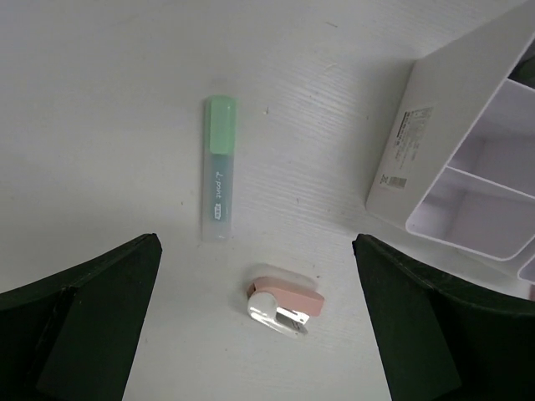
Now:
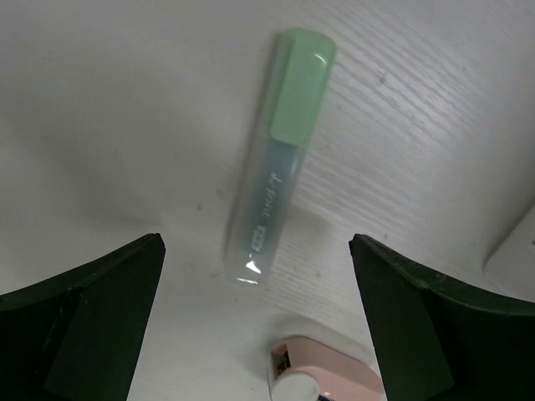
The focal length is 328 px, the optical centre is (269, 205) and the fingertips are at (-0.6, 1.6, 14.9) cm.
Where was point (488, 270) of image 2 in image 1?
[368, 208]
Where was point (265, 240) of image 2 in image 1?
[222, 211]
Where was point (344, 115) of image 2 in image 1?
[251, 134]
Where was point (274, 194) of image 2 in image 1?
[220, 183]
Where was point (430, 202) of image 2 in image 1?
[319, 174]
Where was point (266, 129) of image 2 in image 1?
[208, 149]
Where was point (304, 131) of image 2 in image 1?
[228, 146]
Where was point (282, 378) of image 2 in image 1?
[251, 296]
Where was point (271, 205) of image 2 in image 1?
[220, 190]
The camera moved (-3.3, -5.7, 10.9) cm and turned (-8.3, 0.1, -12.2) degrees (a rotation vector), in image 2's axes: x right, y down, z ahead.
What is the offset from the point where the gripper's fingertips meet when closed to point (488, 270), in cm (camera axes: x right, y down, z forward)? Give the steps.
Same point in image 1: (368, 208)
Lens distortion: small
With the camera's turn undone = (368, 208) rotated by (8.3, -0.1, 12.2) degrees = (370, 182)
Disparity in x = 370 − 488 = -118 px
Pixels from centre = 370 − 269 = 101 px
Depth = (focal length × move right − pixels from centre × move ahead) ÷ disparity = (328 × (-3.3) − 101 × 10.9) ÷ (-118) = (-1082.4 − 1100.9) ÷ (-118) = -2183.3 ÷ (-118) = 18.5 cm
Right of the camera ≈ 12.5 cm
Down from the camera ≈ 3.7 cm
Offset = (right, down, depth) − fingertips = (12.5, 3.7, 18.5) − (-0.6, 1.6, 14.9) = (13.1, 2.1, 3.6) cm
Between the fingers? no
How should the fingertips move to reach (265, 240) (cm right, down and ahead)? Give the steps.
Same point in image 1: (222, 211)
Lens distortion: small
With the camera's turn undone = (222, 211) rotated by (8.3, -0.1, 12.2) degrees = (226, 153)
Disparity in y = 153 − 240 = -87 px
Pixels from centre = 153 − 205 = -52 px
Depth = (focal length × move down − pixels from centre × move ahead) ÷ disparity = (328 × (-5.7) − (-52) × 10.9) ÷ (-87) = (-1869.6 − (-566.8)) ÷ (-87) = -1302.8 ÷ (-87) = 15.0 cm
Right of the camera = (x − centre x) × depth ÷ focal length = (265 − 269) × 15.0 ÷ 328 = -0.2 cm
Down from the camera = (y − centre y) × depth ÷ focal length = (240 − 205) × 15.0 ÷ 328 = 1.6 cm
Offset = (right, down, depth) − fingertips = (-0.2, 1.6, 15.0) − (-0.6, 1.6, 14.9) = (0.4, 0.0, 0.1) cm
Between the fingers? yes
